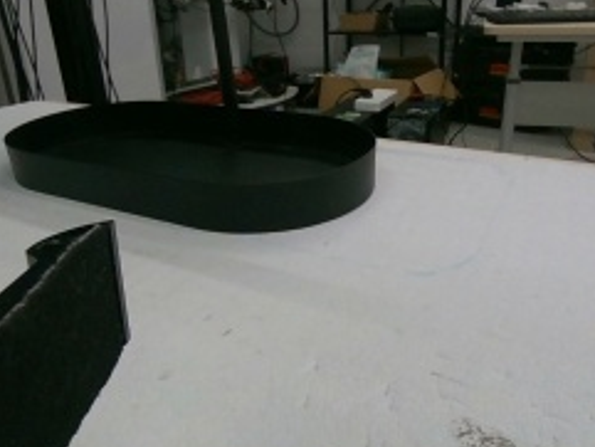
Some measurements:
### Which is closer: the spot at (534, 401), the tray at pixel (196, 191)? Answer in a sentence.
The spot at (534, 401) is closer to the camera.

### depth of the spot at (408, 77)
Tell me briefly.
273.9 centimeters from the camera.

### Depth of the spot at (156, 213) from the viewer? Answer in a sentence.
The depth is 32.4 centimeters.

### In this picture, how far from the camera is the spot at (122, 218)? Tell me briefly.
Somewhere near 32.9 centimeters.

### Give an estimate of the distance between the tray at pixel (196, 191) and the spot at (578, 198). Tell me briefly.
Straight line: 23.3 centimeters.

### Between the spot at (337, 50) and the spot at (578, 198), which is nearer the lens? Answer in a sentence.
The spot at (578, 198) is nearer.

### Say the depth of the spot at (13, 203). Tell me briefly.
36.0 centimeters or so.

